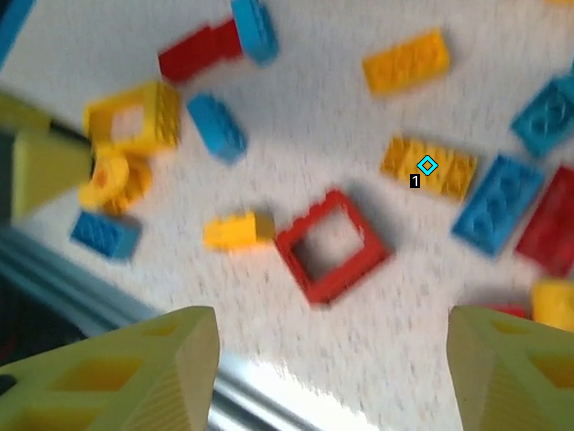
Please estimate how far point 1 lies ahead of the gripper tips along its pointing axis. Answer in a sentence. The forward distance from the fingertips along the gripper's pointing direction to point 1 is 21 cm.
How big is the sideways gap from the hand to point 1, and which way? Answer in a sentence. Relative to the jaws, the side-to-side position of point 1 is 7 cm to the right.
